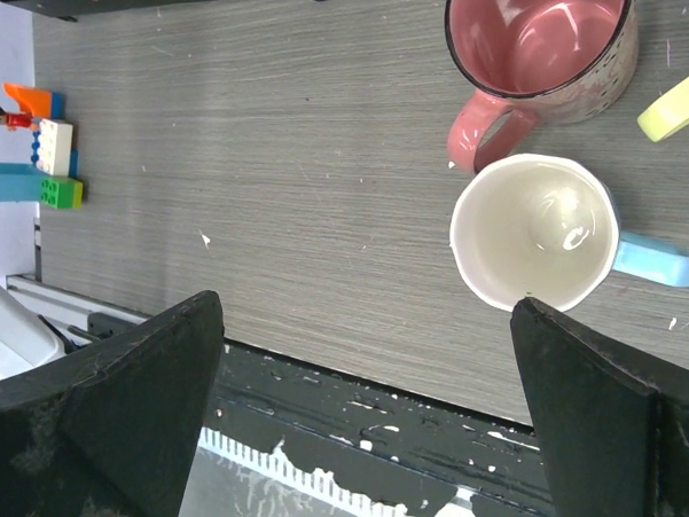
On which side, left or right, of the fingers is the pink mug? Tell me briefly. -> Going by the photo, right.
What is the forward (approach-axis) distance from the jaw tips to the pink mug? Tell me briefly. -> I'd say 24 centimetres.
